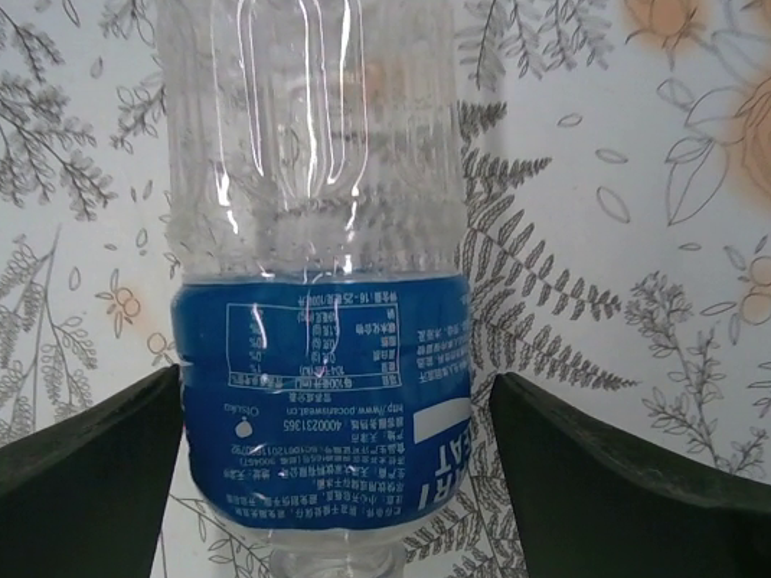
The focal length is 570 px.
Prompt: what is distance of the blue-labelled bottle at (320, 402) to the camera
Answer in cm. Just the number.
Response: 10.2

